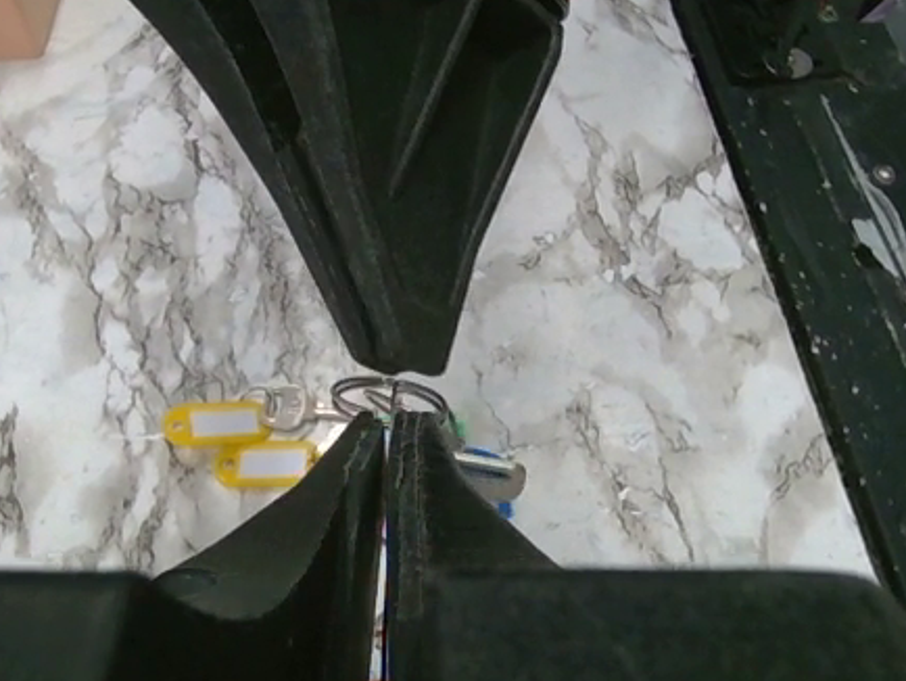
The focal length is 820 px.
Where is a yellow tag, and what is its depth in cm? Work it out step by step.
Location: (195, 425)
Edges: (163, 427), (261, 423)
Size in pixels = √((261 - 163)² + (427 - 423)²) = 98 px
Actual size ≈ 4.3 cm
Distance = focal length · actual size / size in pixels = 820 · 4.3 / 98 = 36.0 cm
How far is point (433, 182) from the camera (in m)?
0.16
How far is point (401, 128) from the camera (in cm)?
15.6
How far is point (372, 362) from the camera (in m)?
0.17
